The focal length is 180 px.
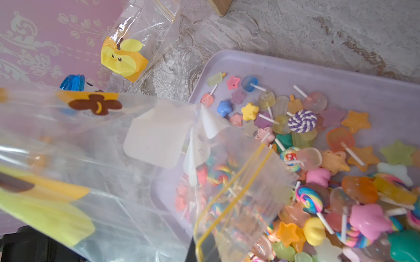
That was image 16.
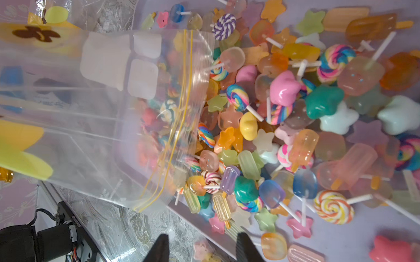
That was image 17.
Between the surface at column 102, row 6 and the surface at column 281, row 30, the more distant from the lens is the surface at column 102, row 6.
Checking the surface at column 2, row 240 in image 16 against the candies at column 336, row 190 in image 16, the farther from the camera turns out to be the surface at column 2, row 240 in image 16.
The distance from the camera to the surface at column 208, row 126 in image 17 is 191 mm.
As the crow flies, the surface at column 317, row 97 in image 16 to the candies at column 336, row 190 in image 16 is 96 mm.
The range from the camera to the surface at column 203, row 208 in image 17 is 221 mm.
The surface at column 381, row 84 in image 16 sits 187 mm from the camera.
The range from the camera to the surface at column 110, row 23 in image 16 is 557 mm.
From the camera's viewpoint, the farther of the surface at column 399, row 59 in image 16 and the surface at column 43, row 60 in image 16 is the surface at column 43, row 60 in image 16.
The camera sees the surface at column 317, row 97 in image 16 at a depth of 213 mm.
